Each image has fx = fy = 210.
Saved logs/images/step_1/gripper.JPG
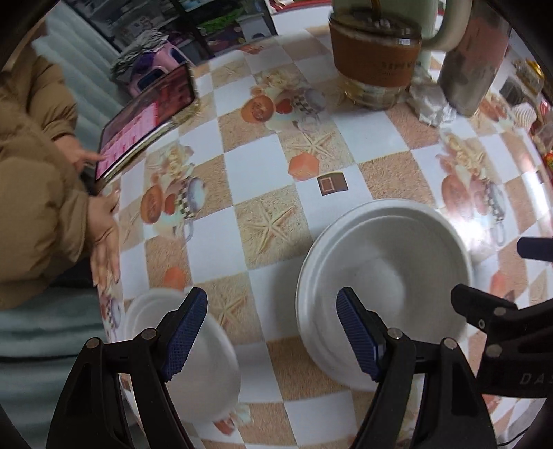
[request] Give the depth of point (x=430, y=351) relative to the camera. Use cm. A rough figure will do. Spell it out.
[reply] six centimetres
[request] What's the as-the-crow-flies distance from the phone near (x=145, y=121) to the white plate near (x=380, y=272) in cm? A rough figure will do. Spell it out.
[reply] thirty-nine centimetres
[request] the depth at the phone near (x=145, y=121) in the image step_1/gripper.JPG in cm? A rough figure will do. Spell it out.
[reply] twenty-seven centimetres
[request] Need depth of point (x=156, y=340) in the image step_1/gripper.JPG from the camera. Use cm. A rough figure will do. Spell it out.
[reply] seven centimetres
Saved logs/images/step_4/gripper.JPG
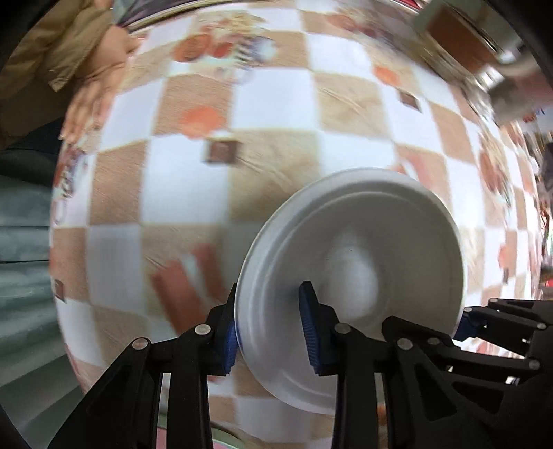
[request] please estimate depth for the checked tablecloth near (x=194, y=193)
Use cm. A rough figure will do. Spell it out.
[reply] thirteen centimetres
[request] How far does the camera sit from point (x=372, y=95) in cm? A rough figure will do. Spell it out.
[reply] fourteen centimetres
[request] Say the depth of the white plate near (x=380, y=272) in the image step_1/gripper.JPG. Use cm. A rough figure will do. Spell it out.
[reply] sixteen centimetres
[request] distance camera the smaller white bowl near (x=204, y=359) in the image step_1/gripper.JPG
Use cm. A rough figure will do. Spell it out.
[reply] nineteen centimetres
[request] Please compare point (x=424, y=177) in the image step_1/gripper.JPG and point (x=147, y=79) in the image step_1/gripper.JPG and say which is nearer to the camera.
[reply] point (x=424, y=177) in the image step_1/gripper.JPG
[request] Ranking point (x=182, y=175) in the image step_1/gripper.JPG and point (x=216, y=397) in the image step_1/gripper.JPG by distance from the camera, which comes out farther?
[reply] point (x=182, y=175) in the image step_1/gripper.JPG
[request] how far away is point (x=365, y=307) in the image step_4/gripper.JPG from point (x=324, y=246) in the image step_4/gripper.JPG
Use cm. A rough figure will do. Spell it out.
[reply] five centimetres
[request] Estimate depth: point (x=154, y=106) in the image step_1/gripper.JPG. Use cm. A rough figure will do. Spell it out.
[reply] twenty-seven centimetres
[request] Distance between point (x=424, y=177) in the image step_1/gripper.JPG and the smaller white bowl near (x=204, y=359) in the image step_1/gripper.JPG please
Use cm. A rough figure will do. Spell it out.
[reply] twenty-nine centimetres
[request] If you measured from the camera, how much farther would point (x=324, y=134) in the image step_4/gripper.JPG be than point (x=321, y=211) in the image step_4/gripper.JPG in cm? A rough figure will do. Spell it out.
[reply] three centimetres
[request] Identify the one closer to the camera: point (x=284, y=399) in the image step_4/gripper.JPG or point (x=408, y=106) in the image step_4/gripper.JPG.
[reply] point (x=284, y=399) in the image step_4/gripper.JPG
